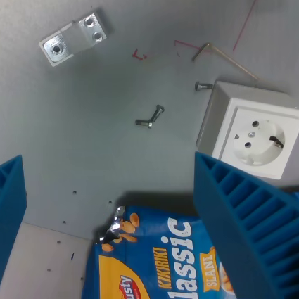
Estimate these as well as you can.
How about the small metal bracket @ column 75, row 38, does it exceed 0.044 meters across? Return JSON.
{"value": false}
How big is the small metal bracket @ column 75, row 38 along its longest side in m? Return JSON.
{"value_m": 0.053}
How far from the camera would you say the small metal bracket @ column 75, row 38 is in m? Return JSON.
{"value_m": 0.337}
